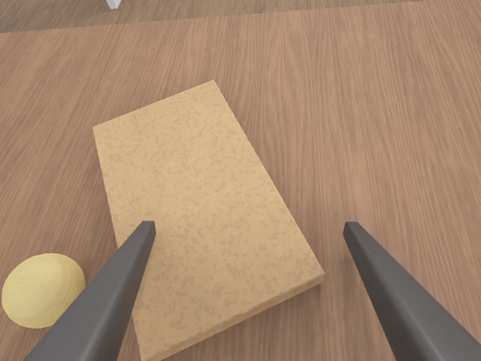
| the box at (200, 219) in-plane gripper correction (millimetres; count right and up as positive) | -30, 1 |
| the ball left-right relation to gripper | left |
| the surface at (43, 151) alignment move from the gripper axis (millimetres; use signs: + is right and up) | -168, 5 |
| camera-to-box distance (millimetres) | 185 |
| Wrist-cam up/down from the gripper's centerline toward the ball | down |
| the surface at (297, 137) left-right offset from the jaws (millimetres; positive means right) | 39 |
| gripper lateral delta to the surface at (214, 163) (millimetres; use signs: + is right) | -22 |
